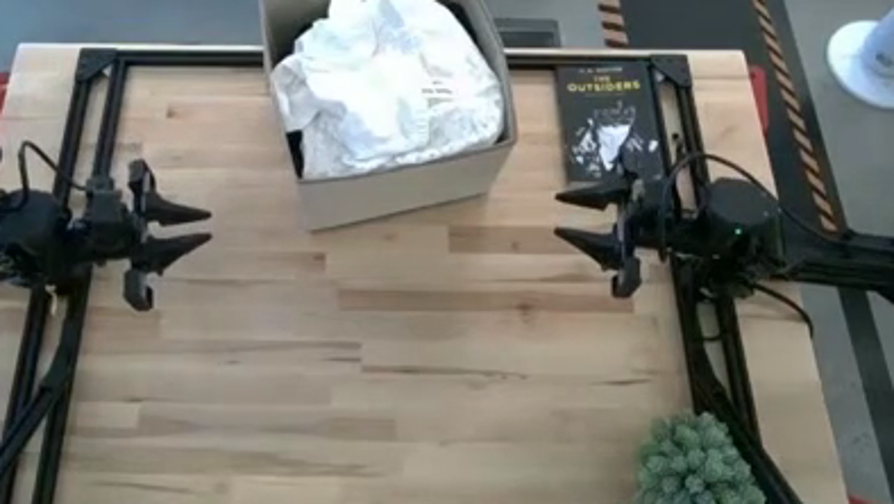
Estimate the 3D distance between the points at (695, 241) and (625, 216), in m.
0.084
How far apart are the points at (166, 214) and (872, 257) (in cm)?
84.6
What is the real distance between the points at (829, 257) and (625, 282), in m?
0.257
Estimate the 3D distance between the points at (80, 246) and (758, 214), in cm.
76.5
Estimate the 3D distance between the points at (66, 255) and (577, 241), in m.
0.612
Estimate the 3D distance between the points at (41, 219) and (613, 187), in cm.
66.3
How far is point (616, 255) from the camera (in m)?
0.846
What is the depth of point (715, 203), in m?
0.803
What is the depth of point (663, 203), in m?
0.814
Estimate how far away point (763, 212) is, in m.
0.790
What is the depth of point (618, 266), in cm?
86.7
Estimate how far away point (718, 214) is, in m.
0.803
